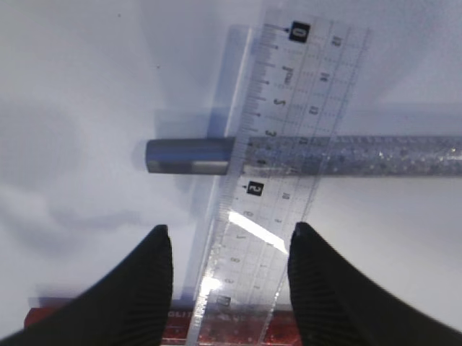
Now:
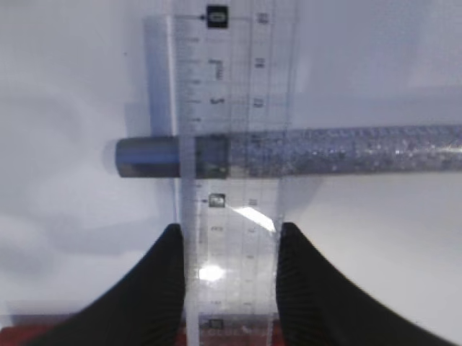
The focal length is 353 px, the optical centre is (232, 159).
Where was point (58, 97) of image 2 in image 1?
[100, 101]
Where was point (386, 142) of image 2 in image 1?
[385, 151]
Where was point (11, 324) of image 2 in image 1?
[38, 306]
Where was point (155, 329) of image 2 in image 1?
on the gripper
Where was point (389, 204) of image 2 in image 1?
[387, 208]
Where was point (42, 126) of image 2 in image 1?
[84, 126]
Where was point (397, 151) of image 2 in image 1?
[394, 160]
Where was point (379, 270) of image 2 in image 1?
[377, 270]
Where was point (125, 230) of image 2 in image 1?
[148, 222]
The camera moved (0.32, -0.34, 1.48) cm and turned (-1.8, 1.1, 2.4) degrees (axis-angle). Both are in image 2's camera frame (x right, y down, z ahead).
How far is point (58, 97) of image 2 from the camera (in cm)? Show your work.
Same point in image 1: (100, 101)
Lens distortion: small
With the camera's turn undone = (100, 101) rotated by (1.8, -1.1, -2.4) degrees = (89, 95)
Disparity in x = 89 - 58 = 31 px
Pixels from centre = 89 - 232 = -143 px
Depth = (focal length * move right - pixels from centre * move ahead) / disparity = (353 * 0.32 - (-143) * 1.48) / 31 = (112.96 - (-211.64)) / 31 = 324.6 / 31 = 10.5 cm
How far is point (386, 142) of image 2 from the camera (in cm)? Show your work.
Same point in image 1: (385, 151)
Lens distortion: small
With the camera's turn undone = (385, 151) rotated by (1.8, -1.1, -2.4) degrees = (377, 134)
Disparity in x = 377 - 386 = -9 px, too small to triangulate
Estimated depth ≈ 10.2 cm
